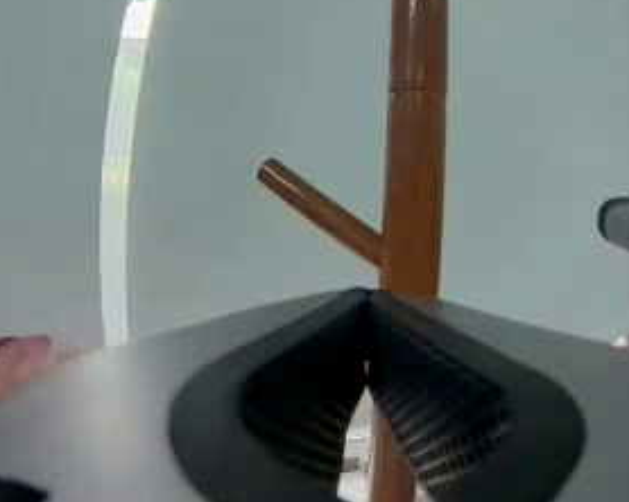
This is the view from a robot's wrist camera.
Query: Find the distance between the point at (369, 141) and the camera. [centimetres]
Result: 62.8
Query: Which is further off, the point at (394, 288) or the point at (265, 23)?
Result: point at (265, 23)
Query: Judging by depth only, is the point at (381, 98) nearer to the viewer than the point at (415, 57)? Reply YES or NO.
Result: NO
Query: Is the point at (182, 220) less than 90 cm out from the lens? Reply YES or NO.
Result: YES
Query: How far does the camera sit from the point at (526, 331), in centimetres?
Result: 8.1
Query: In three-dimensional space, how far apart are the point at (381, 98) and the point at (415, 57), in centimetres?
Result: 51.2
